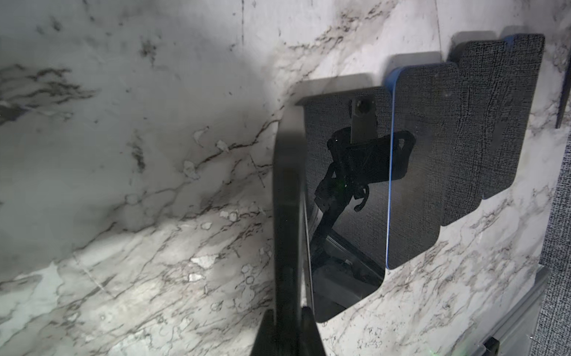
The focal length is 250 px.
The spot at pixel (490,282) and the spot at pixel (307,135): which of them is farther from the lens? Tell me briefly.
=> Probably the spot at pixel (490,282).
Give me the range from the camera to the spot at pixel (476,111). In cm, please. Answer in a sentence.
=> That's 21.2 centimetres.
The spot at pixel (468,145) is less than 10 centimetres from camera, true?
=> No.
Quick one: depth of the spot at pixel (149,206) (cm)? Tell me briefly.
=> Estimated at 11.1 centimetres.
